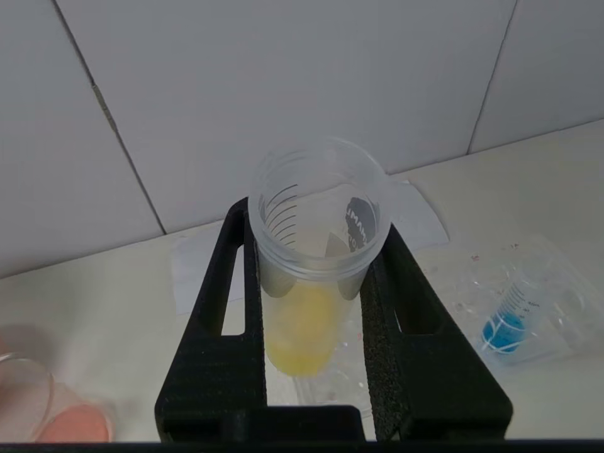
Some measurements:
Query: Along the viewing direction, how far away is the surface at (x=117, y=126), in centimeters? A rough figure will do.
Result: 36 cm
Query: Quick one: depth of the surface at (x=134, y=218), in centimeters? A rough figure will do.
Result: 45 cm
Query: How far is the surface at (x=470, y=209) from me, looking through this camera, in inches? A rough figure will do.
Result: 19 in
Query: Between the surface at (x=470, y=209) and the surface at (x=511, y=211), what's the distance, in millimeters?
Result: 44 mm
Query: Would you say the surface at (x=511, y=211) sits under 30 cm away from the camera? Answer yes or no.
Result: no
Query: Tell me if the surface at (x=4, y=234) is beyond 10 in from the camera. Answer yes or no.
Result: yes
